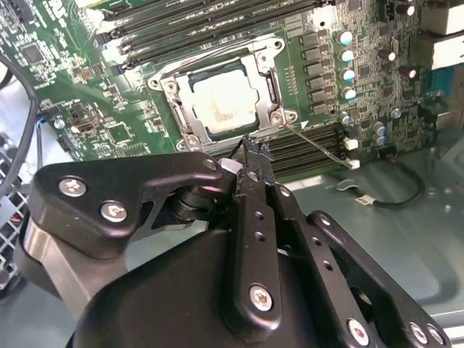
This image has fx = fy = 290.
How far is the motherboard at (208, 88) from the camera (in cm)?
21.8
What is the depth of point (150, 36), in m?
0.194
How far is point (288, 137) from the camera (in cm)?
23.9
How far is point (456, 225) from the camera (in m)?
0.182
